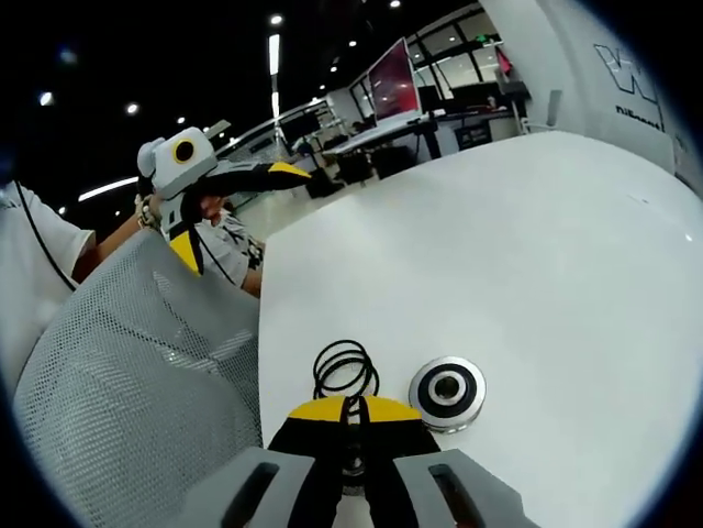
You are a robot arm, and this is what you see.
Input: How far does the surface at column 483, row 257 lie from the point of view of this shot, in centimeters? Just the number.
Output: 18.9
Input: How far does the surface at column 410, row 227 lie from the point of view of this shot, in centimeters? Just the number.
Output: 27.8
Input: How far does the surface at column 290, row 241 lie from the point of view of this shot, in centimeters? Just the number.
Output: 40.1
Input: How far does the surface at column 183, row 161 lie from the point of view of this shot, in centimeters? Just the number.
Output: 17.4
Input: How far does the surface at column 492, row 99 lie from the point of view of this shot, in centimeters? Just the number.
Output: 132.4
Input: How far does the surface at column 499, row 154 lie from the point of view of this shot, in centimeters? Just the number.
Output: 38.6
